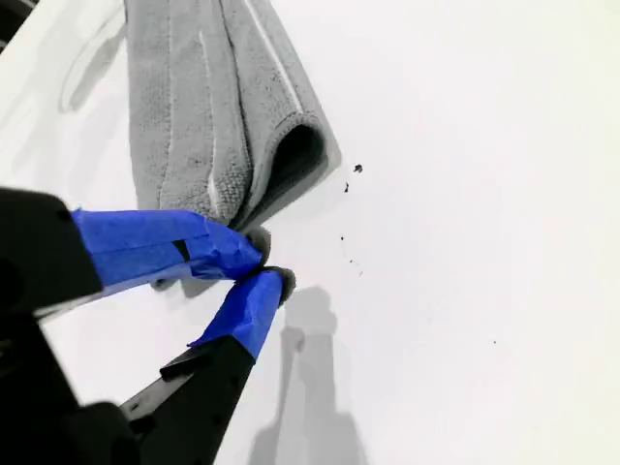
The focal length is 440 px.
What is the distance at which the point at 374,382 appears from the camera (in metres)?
0.138

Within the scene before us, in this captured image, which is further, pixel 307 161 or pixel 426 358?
pixel 307 161

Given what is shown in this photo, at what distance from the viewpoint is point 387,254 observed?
0.149m

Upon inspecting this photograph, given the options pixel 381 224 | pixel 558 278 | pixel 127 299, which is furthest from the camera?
pixel 127 299

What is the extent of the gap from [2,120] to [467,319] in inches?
21.00

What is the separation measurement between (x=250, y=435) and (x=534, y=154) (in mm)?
134

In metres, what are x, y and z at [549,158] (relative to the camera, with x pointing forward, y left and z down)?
(0.126, -0.068, -0.021)

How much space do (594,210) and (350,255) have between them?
7.6 cm

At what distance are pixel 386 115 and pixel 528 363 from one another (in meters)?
0.099

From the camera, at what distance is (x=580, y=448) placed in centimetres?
10.3

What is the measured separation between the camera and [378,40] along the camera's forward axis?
18.1cm

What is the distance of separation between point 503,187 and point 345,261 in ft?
0.190

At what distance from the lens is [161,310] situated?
0.683ft

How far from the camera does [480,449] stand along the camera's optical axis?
11.5 centimetres

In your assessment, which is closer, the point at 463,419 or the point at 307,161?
the point at 463,419

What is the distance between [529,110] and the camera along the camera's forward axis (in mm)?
134

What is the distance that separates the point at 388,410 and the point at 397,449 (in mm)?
11

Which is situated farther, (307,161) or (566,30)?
(307,161)

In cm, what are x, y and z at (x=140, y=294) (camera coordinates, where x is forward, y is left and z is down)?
(22.1, 8.7, 3.1)

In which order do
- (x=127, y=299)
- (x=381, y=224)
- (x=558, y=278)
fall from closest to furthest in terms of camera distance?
(x=558, y=278) < (x=381, y=224) < (x=127, y=299)

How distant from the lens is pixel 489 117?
0.465 feet

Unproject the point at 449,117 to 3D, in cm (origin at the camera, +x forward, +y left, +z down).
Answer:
(15.1, -4.7, -3.9)

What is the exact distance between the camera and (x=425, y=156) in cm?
15.2
